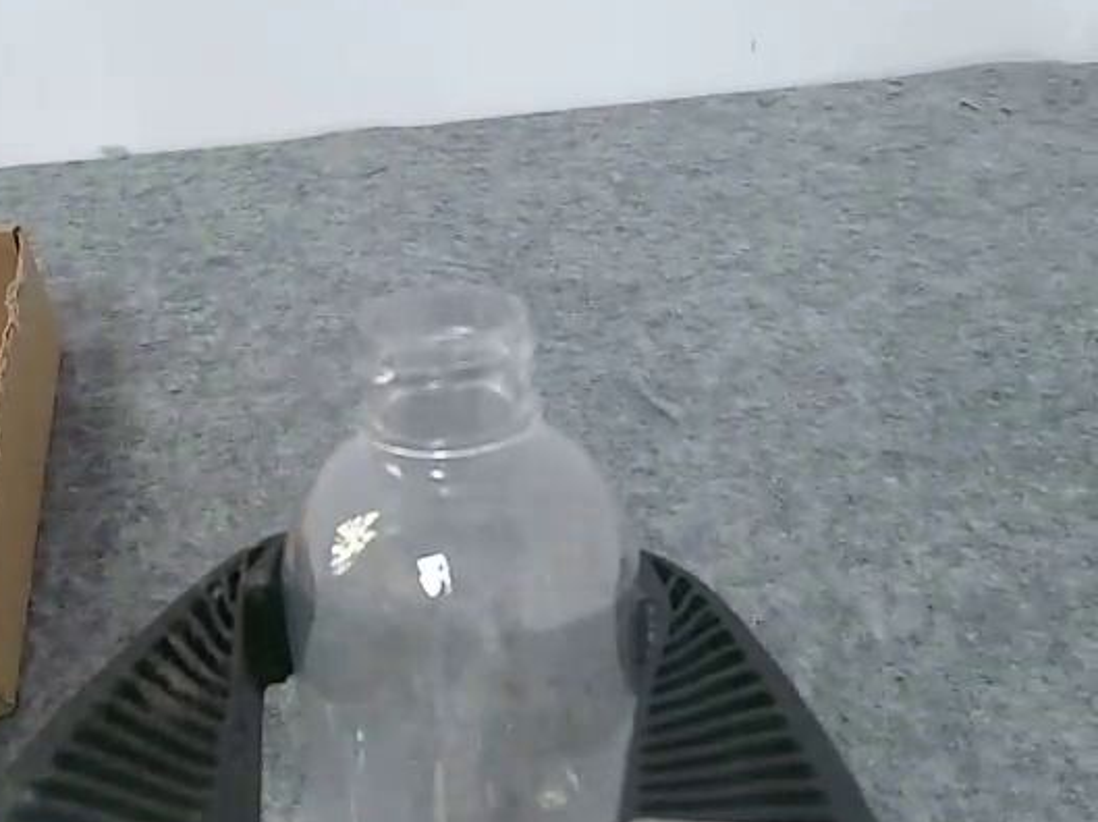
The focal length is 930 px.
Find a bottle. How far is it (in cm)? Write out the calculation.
Pixel: (459, 571)
Endpoints: (285, 580), (634, 580)
Apparent size = 634 - 285 = 349 px
True size ≈ 4.4 cm
Distance from the camera = focal length * true size / apparent size = 930 * 4.4 / 349 = 11.7 cm
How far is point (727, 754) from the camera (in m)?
0.088
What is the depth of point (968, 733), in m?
0.232
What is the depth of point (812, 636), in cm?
25.2
